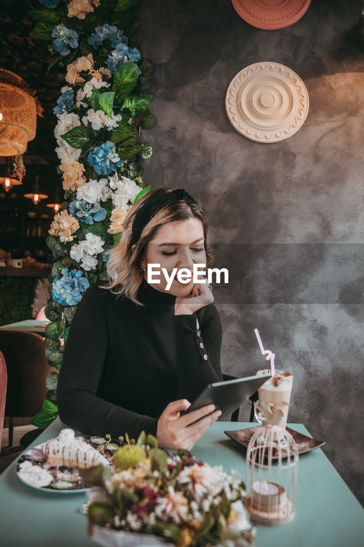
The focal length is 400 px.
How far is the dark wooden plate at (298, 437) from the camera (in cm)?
117.5
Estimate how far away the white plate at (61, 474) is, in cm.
96.4
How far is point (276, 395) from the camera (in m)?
1.132
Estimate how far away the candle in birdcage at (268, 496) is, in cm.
79.1
